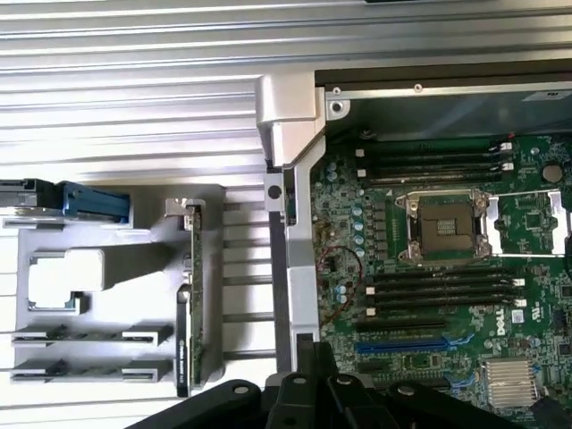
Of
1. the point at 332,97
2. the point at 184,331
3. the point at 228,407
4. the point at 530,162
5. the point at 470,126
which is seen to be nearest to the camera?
the point at 228,407

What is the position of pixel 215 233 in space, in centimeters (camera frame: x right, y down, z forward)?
(-7.5, 1.6, 38.0)

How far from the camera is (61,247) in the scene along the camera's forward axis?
1.219 feet

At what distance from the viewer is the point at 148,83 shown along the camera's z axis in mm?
389

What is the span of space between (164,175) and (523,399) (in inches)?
17.10

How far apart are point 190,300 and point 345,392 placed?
22.3 cm

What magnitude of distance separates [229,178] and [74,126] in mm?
183

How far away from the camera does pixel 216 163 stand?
385 mm

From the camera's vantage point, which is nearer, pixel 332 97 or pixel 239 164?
pixel 332 97

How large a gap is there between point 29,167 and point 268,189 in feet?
1.039

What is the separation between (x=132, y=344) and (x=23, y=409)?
0.455 ft

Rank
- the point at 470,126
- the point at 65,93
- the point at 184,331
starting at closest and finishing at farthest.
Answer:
the point at 184,331
the point at 470,126
the point at 65,93

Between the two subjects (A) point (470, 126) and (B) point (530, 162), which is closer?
(A) point (470, 126)

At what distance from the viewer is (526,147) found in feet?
1.200

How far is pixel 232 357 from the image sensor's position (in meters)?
0.375

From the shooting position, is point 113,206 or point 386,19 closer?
point 113,206

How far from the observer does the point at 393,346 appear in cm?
35.2

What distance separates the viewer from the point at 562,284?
0.359m

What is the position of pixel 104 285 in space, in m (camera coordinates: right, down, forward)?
(-0.121, 0.045, 0.234)

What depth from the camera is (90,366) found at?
14.44 inches

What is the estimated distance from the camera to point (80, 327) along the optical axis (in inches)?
14.52

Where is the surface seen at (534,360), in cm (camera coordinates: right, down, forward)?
(25.5, 14.5, 35.5)

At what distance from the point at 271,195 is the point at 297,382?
140 millimetres
